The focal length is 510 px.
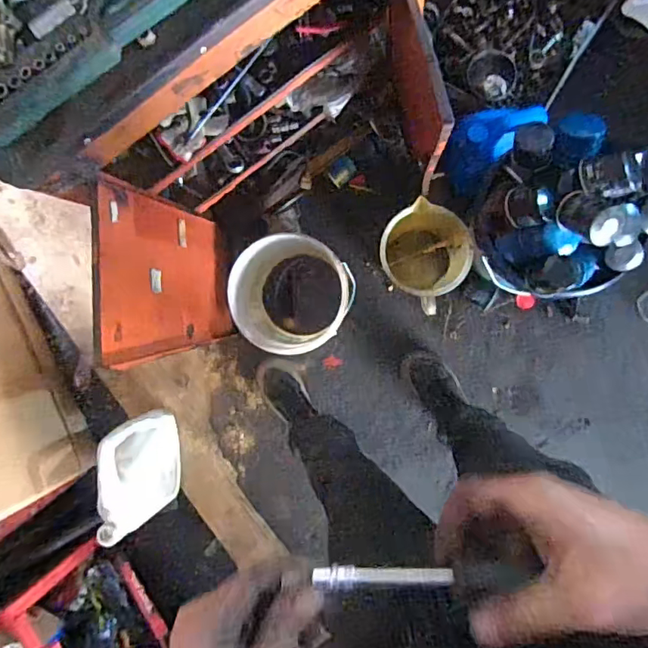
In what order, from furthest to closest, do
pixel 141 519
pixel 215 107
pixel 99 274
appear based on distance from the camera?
pixel 141 519 → pixel 215 107 → pixel 99 274

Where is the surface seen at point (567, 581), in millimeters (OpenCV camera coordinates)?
(129, 134, 289)

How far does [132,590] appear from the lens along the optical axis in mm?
1347

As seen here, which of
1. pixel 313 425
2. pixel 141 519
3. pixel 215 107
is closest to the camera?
pixel 215 107

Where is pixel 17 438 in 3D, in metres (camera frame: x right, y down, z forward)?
(-0.778, 0.280, 1.311)

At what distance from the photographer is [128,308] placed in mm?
774

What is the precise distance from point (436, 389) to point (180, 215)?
0.763 metres

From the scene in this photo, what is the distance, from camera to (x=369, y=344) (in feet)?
4.626

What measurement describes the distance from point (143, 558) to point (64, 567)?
235mm

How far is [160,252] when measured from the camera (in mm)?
884

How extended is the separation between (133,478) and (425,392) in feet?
2.403

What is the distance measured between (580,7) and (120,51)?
3.847 ft

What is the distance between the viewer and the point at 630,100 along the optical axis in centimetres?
126.7

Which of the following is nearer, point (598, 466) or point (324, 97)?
point (324, 97)

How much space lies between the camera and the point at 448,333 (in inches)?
53.95

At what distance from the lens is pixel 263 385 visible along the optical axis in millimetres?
1394

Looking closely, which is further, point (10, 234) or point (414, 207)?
point (10, 234)

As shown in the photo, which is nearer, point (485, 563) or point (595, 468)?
point (485, 563)

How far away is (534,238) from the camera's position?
0.895 metres

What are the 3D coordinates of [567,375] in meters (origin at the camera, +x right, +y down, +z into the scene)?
(0.638, 0.126, 1.368)

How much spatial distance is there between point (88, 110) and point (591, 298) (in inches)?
48.31

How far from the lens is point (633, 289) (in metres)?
1.309

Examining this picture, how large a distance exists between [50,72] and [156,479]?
1003mm
